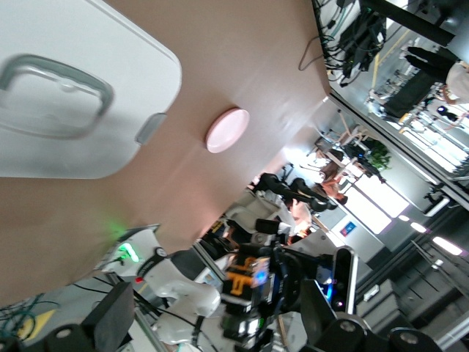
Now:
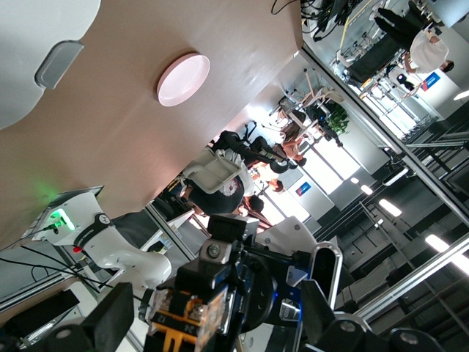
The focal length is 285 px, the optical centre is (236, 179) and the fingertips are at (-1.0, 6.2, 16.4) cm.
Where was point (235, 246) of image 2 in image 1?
[273, 238]
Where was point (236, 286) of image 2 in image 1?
[275, 269]
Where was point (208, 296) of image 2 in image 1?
[257, 256]
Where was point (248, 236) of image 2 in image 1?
[282, 233]
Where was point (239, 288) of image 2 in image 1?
[278, 270]
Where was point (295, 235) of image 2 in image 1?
[322, 243]
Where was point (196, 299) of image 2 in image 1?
[251, 258]
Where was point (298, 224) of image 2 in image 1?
[324, 235]
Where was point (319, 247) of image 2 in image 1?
[339, 248]
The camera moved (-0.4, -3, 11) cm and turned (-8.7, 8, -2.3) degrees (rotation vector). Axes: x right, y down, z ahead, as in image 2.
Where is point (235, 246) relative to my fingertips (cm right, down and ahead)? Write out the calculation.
Same point in image 1: (273, 238)
Lens distortion: small
Corrected for the turn = (273, 238) rotated by (8.7, -8, 2.3) degrees = (231, 194)
Parallax in y = 194 - 246 = -52 px
Pixels from centre = 194 - 179 = 15 px
Depth = (focal length · move down - pixels from centre · move ahead) / parallax = (285 · (-3) - 15 · 11) / (-52) = (-855 - 165) / (-52) = -1020 / (-52) = 19.6 cm
Right of the camera = (x - centre x) · depth / focal length = (235 - 236) · 19.6 / 285 = -0.1 cm
Down from the camera = (y - centre y) · depth / focal length = (246 - 179) · 19.6 / 285 = 4.6 cm
From the fingertips = (right, down, depth) - fingertips = (-0.1, 4.6, 19.6) - (-1.0, 6.2, 16.4) = (0.9, -1.6, 3.2) cm
Between the fingers? no
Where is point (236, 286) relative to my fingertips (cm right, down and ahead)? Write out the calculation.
Same point in image 1: (275, 269)
Lens distortion: small
Corrected for the turn = (275, 269) rotated by (8.7, -8, 2.3) degrees = (232, 223)
Parallax in y = 223 - 286 = -63 px
Pixels from centre = 223 - 179 = 44 px
Depth = (focal length · move down - pixels from centre · move ahead) / parallax = (285 · (-3) - 44 · 11) / (-63) = (-855 - 484) / (-63) = -1339 / (-63) = 21.3 cm
Right of the camera = (x - centre x) · depth / focal length = (236 - 236) · 21.3 / 285 = 0.0 cm
Down from the camera = (y - centre y) · depth / focal length = (286 - 179) · 21.3 / 285 = 8.0 cm
From the fingertips = (right, down, depth) - fingertips = (0.0, 8.0, 21.3) - (-1.0, 6.2, 16.4) = (1.0, 1.8, 4.9) cm
Between the fingers? no
